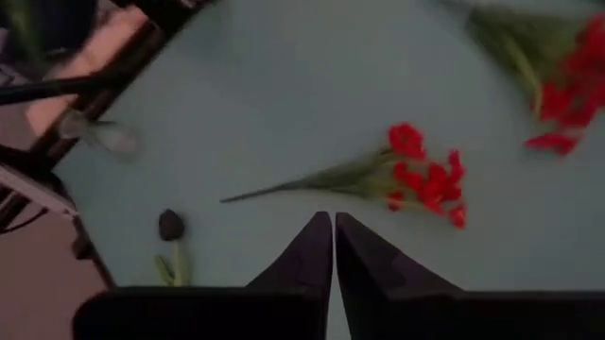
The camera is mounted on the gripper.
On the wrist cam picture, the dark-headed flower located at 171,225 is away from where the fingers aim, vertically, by seventeen centimetres down.
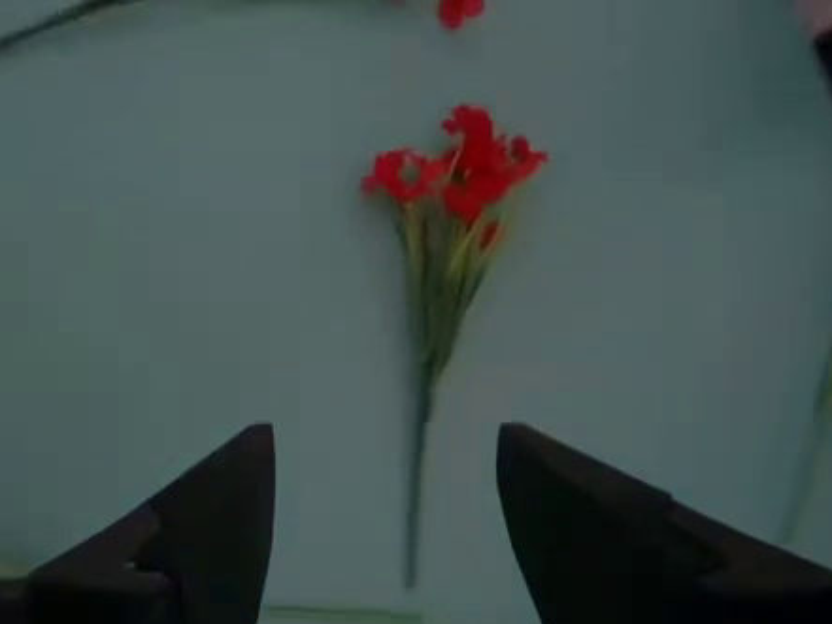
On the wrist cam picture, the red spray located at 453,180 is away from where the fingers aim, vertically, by two centimetres up.
